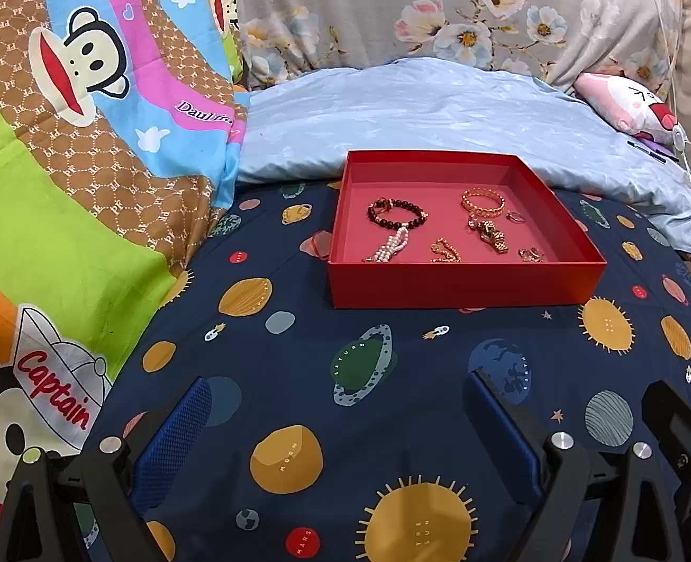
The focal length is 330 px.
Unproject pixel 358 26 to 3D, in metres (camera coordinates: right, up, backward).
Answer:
(0.053, 0.873, -0.868)

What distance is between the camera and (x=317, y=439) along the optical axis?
0.186 meters

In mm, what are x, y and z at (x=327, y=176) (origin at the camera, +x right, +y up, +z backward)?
(-25, 146, -441)

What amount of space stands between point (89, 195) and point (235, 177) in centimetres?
21.4

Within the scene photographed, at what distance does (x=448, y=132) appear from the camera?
492mm

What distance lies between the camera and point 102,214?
26.9 centimetres

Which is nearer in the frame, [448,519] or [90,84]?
[448,519]

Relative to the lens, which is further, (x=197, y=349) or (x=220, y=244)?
(x=220, y=244)

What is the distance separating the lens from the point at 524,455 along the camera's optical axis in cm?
6.4

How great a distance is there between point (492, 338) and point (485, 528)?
0.464 ft

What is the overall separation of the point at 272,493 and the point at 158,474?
120mm

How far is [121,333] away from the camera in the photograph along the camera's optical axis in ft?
0.797

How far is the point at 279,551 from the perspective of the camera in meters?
0.132

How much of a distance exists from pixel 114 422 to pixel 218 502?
4.53 inches

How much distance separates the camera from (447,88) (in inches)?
30.70

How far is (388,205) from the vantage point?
0.374m

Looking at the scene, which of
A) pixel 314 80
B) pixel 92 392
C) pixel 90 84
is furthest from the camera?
pixel 314 80

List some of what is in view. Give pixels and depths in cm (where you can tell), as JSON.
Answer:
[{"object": "cartoon monkey quilt", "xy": [43, 176]}, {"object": "red tray", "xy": [461, 284], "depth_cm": 23.9}, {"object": "dark bead bracelet", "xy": [396, 213]}, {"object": "light blue pillow", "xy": [414, 112], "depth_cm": 59.1}, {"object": "gold watch", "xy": [493, 235], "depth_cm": 31.2}, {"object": "small ring", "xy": [515, 216]}]
